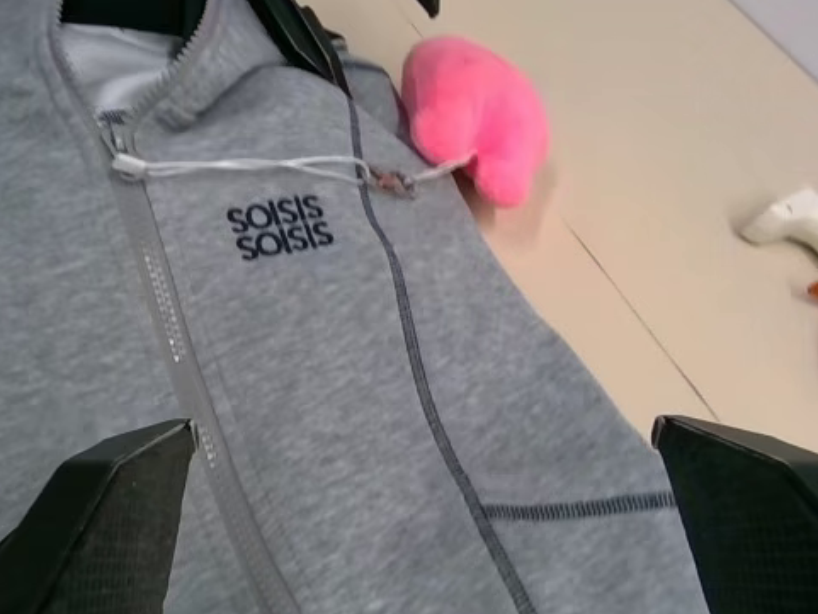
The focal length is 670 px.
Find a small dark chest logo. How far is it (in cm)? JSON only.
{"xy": [284, 225], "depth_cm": 28.7}
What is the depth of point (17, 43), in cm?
28.1
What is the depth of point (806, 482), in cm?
7.1
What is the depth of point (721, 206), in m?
0.45
